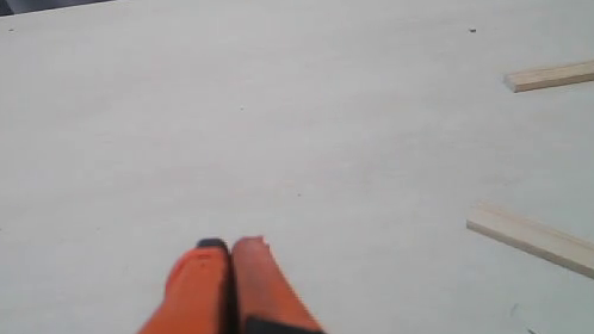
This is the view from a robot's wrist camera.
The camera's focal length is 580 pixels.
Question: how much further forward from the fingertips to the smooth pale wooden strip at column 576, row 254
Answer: Roughly 17.0 cm.

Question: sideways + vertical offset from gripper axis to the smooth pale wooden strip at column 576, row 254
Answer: Move 18.5 cm to the right and 10.4 cm down.

